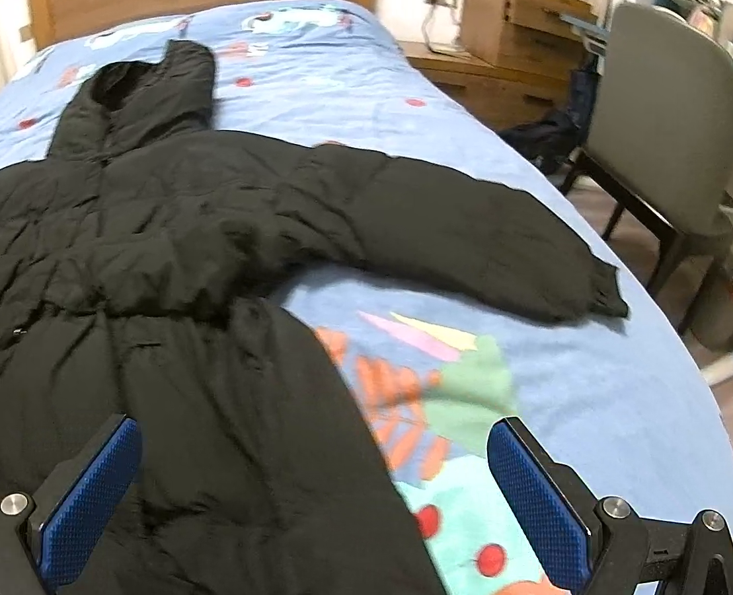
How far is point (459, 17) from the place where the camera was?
5.255 ft

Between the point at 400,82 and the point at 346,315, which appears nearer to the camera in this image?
the point at 346,315

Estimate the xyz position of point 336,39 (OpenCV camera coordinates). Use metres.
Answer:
(-0.069, -0.809, 1.094)

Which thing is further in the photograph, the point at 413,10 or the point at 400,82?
the point at 413,10

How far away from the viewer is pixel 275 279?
321 millimetres

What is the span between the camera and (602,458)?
0.25 m

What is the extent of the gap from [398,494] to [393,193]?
27.8 cm

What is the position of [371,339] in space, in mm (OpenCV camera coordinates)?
(4, 31, 306)

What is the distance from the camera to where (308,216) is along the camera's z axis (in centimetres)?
34.6

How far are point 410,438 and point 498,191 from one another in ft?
0.88

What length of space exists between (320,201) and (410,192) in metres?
0.09

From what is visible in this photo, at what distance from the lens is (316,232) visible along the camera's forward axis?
338mm

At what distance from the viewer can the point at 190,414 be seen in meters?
0.21

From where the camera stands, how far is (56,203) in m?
0.36

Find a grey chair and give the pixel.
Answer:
(661, 114)

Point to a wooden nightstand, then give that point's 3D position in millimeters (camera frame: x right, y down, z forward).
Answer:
(511, 29), at (627, -1078, 1321)

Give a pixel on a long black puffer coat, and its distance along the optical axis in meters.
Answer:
[147,273], 0.259 meters

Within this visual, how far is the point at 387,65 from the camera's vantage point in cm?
96.4

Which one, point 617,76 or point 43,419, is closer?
point 43,419

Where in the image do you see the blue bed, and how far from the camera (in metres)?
(570, 380), 0.301 metres

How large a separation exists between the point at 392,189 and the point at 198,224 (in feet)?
0.62
